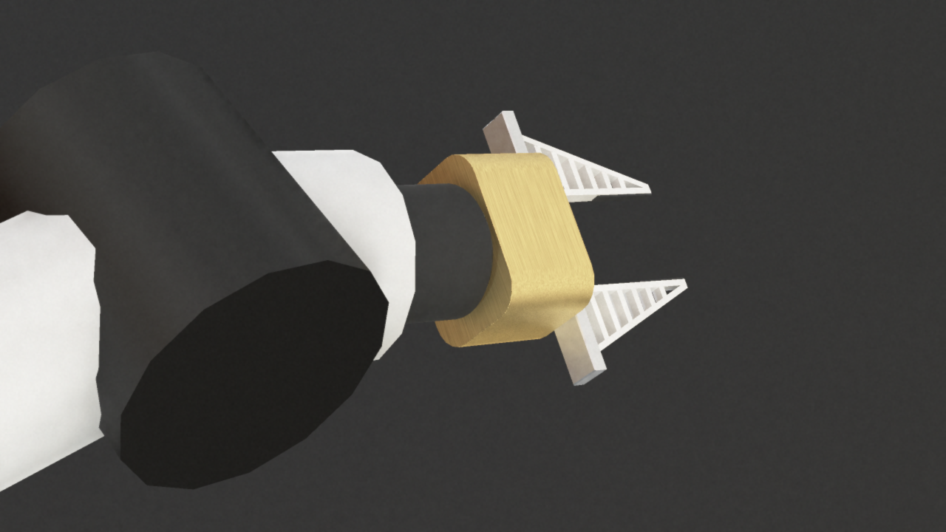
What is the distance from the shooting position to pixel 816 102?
6.245ft

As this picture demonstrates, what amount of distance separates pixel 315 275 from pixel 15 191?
0.335 feet

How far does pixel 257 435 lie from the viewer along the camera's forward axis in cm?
60.4

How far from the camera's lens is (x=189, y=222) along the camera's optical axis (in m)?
0.559

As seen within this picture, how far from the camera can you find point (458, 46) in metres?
1.966

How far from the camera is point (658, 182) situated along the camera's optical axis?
1.849 m

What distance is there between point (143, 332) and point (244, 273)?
0.034 m

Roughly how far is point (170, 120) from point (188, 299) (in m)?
0.072

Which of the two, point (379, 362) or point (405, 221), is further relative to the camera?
point (379, 362)

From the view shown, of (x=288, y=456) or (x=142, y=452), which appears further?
(x=288, y=456)

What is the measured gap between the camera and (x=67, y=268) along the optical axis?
558mm

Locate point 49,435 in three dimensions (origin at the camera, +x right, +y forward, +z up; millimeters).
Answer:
(-127, 558, -51)

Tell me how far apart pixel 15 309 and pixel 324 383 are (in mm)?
107

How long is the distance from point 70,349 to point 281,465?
1.132m

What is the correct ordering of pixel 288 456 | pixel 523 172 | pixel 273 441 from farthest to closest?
1. pixel 288 456
2. pixel 523 172
3. pixel 273 441

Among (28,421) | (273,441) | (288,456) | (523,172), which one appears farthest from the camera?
(288,456)

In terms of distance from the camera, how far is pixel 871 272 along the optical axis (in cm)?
177.6

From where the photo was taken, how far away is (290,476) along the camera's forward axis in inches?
65.58

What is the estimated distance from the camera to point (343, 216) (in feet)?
1.997

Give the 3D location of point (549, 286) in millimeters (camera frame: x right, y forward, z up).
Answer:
(27, 667, -7)

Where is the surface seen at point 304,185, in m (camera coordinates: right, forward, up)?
(-0.055, 0.607, 0.026)

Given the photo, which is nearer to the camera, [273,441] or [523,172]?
[273,441]

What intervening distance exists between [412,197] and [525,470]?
3.394ft
